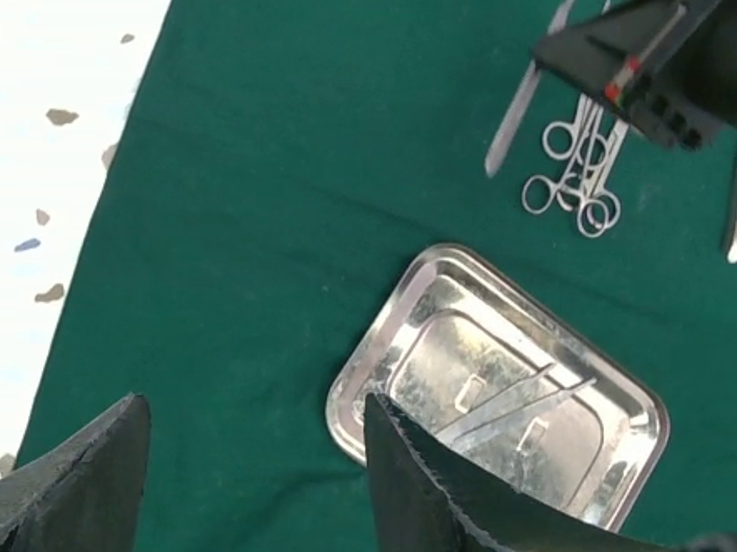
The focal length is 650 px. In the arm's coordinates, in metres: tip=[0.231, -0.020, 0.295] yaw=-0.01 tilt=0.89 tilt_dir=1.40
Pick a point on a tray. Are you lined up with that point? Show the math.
Tray: pixel (456, 336)
Spot straight below the gripper: (190, 346)
Error right in the image ≈ 0.188 m
Error up in the image ≈ 0.007 m
Image right, in the arm's axes = (cos(yaw), sin(yaw)) = (cos(-0.01), sin(-0.01)) = (1.000, -0.010)
Image up, in the arm's axes = (-sin(yaw), cos(yaw)) = (0.010, 1.000)
Move = error right · image right + error up · image up = 0.188 · (1.000, -0.010) + 0.007 · (0.010, 1.000) = (0.188, 0.005) m
New position = tip + move = (0.231, -0.020) + (0.188, 0.005) = (0.419, -0.015) m
Length of the move = √(0.188² + 0.005²) = 0.188 m
Lined up (within 0.02 m)? 0.188 ≥ 0.02, so no
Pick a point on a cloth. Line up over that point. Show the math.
Cloth: pixel (340, 57)
Spot straight below the gripper: (190, 346)
Error right in the image ≈ 0.101 m
Error up in the image ≈ 0.200 m
Image right, in the arm's axes = (cos(yaw), sin(yaw)) = (cos(-0.01), sin(-0.01)) = (1.000, -0.010)
Image up, in the arm's axes = (-sin(yaw), cos(yaw)) = (0.010, 1.000)
Move = error right · image right + error up · image up = 0.101 · (1.000, -0.010) + 0.200 · (0.010, 1.000) = (0.103, 0.199) m
New position = tip + move = (0.231, -0.020) + (0.103, 0.199) = (0.334, 0.179) m
Length of the move = √(0.103² + 0.199²) = 0.224 m
Lined up before the move (within 0.02 m)? 0.224 ≥ 0.02, so no
